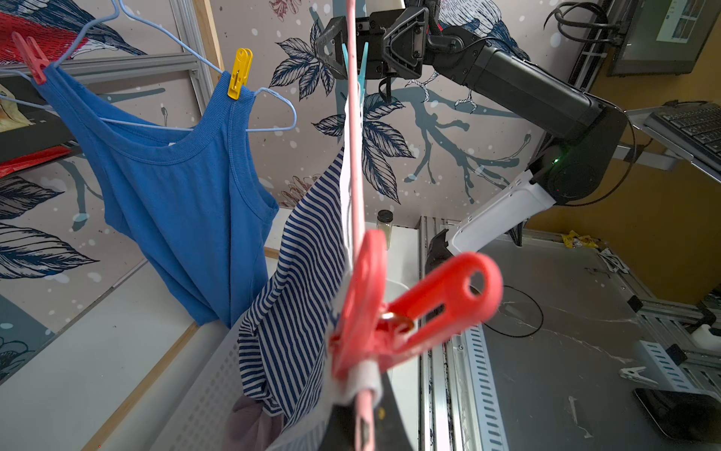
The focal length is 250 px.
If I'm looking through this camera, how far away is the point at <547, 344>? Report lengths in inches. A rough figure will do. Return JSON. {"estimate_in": 21}
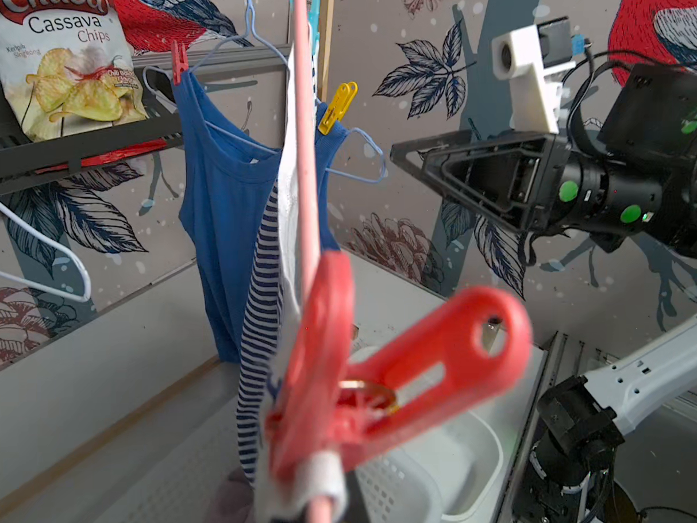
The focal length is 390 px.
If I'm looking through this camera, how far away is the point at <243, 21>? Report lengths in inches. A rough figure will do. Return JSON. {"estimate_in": 31}
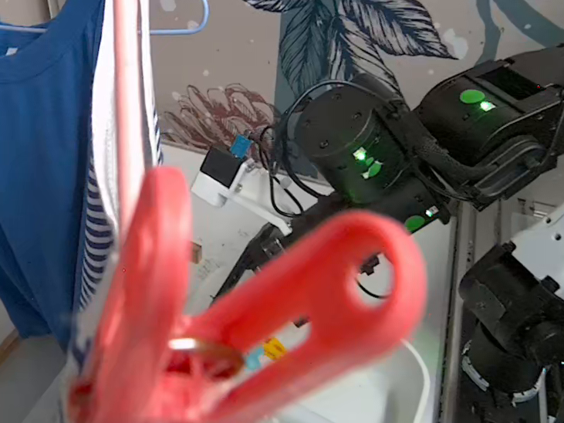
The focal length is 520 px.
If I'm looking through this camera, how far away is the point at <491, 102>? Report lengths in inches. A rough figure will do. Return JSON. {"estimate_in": 16}
